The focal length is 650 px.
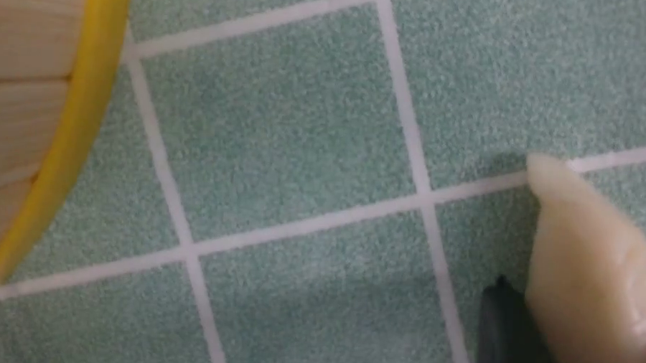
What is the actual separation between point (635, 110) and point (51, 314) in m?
0.13

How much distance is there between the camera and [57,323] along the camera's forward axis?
14.2cm

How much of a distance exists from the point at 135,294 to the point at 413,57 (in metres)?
0.08

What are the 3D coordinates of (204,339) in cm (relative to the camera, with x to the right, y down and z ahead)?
(-2.5, 3.4, 14.0)

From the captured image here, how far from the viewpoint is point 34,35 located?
0.10 metres

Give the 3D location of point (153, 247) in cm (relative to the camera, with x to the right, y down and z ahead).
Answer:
(-3.6, 1.4, 13.8)

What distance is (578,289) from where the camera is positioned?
4.21 inches

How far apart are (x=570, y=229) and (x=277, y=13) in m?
0.07

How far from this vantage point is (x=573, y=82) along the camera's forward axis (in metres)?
0.12

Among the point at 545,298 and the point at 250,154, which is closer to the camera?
the point at 545,298

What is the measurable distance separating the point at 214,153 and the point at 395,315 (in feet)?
0.17

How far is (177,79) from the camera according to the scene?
131 millimetres

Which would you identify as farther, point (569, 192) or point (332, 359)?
point (332, 359)

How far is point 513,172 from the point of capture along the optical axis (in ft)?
0.42

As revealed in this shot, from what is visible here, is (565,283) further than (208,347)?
No

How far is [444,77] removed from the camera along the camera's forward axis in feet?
0.42

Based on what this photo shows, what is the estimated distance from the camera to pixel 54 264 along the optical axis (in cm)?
14.0

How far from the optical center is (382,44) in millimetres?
127

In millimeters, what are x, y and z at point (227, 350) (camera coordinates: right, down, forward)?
(-20, 36, 140)

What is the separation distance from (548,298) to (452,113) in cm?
4.0
